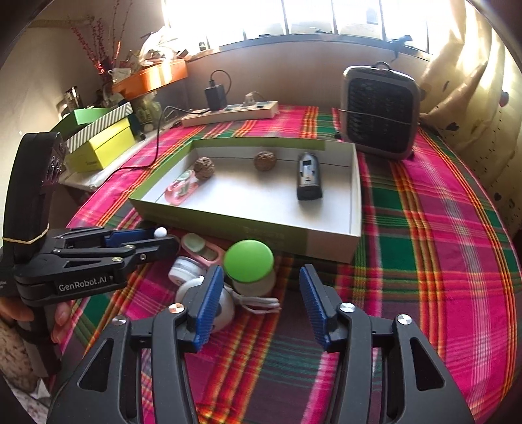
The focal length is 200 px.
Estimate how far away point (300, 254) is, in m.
0.16
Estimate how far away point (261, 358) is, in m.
0.11
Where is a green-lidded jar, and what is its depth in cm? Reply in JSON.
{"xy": [249, 259], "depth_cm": 13.0}
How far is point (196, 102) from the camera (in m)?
0.63
